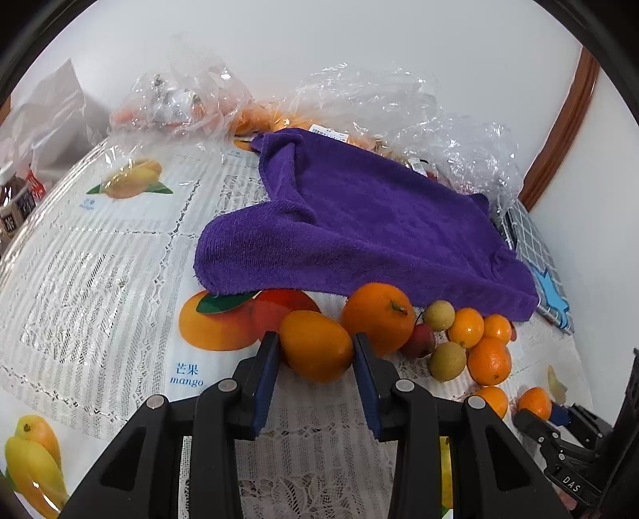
**Question:** If the smooth yellow-orange oval fruit near (316,346) is struck on the side facing toward the oval orange fruit near (467,330), which way does it get knocked from the camera's view, right or left? Return JSON.
**Answer:** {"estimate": "left"}

**Question:** If a vertical line swept across the image from right to left, which would it hit last: the oval orange fruit near (467,330) or the smooth yellow-orange oval fruit near (316,346)? Return JSON.
**Answer:** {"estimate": "the smooth yellow-orange oval fruit"}

**Question:** Suppose the oval orange fruit near (467,330) and the smooth yellow-orange oval fruit near (316,346) were aligned directly in front of the lens, one behind the other. Which would hide the other, the oval orange fruit near (467,330) or the smooth yellow-orange oval fruit near (316,346)? Return JSON.
**Answer:** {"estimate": "the smooth yellow-orange oval fruit"}

